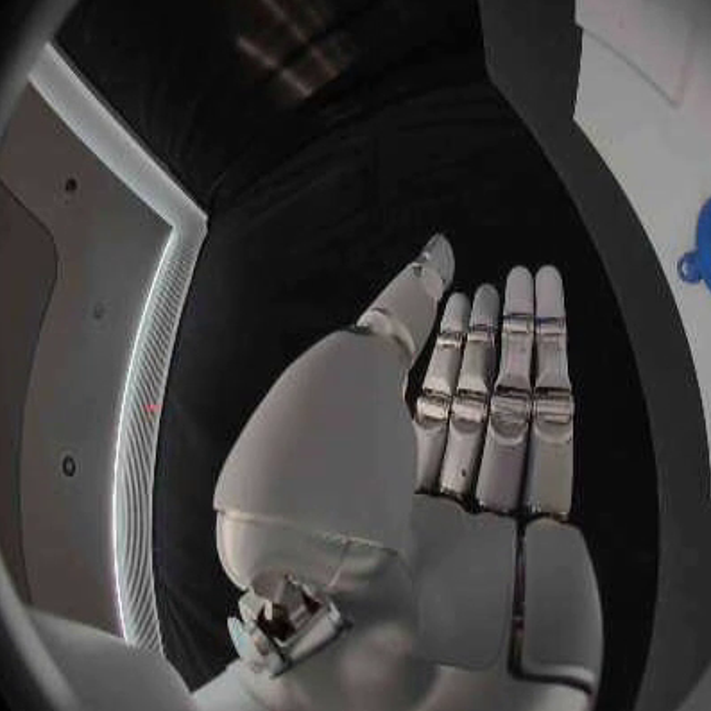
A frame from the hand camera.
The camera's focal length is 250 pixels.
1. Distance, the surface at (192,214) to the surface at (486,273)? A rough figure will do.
~71 inches.
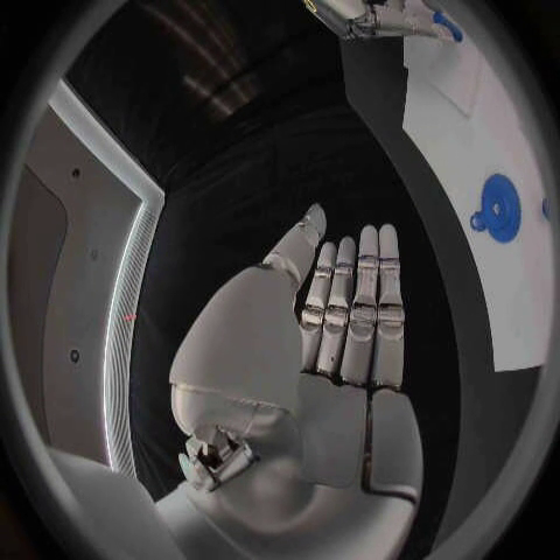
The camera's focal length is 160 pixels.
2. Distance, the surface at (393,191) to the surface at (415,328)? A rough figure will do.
~20 inches.
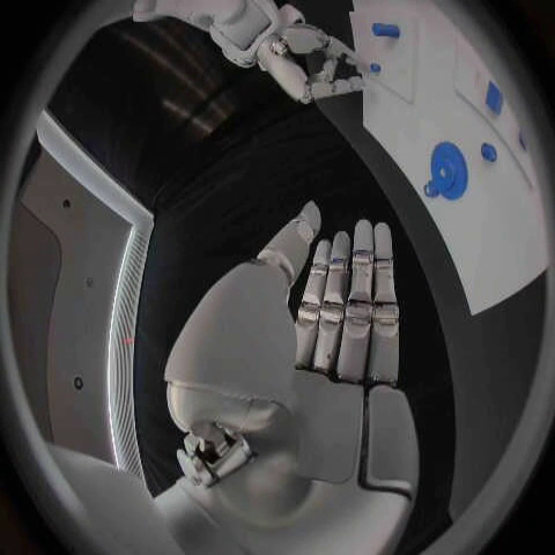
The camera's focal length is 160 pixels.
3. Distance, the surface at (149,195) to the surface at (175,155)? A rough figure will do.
~20 inches.
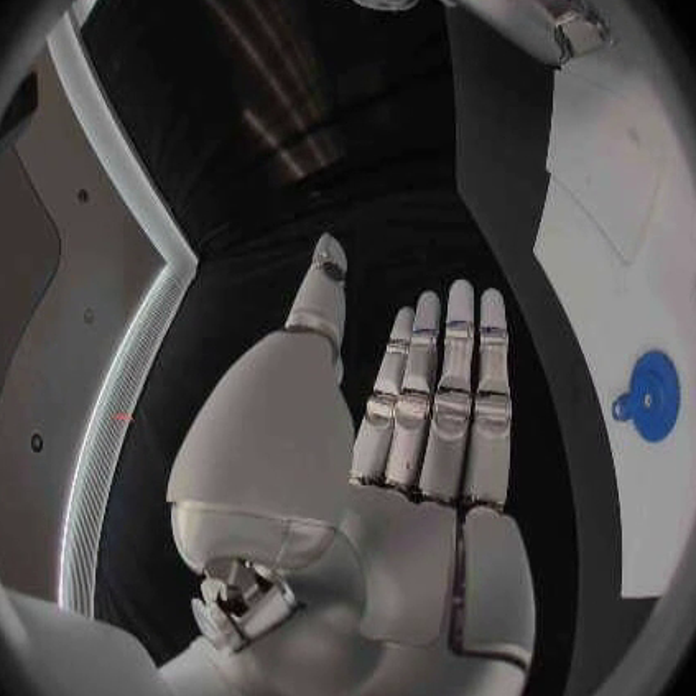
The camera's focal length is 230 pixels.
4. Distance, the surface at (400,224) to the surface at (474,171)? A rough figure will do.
~24 inches.
